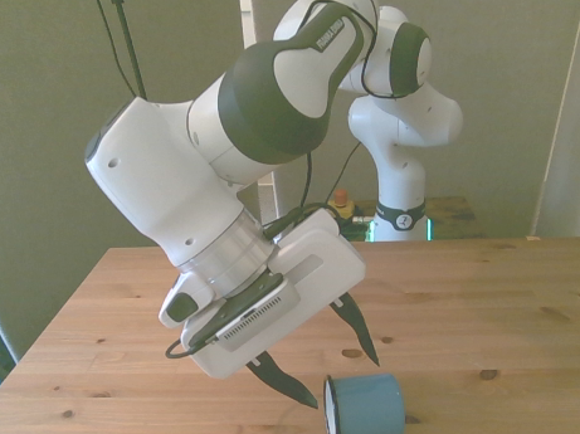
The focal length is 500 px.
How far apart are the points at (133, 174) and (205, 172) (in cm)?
6.0
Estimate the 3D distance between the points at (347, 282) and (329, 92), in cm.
17.8
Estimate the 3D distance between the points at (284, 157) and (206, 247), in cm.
10.4
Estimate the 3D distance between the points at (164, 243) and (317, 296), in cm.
15.1
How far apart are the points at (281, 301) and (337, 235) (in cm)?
8.5
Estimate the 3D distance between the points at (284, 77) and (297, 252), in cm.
15.3
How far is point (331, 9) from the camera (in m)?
0.529
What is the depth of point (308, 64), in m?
0.437
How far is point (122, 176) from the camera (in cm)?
40.6
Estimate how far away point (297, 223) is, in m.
0.473
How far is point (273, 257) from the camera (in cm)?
47.0
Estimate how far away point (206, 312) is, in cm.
47.6
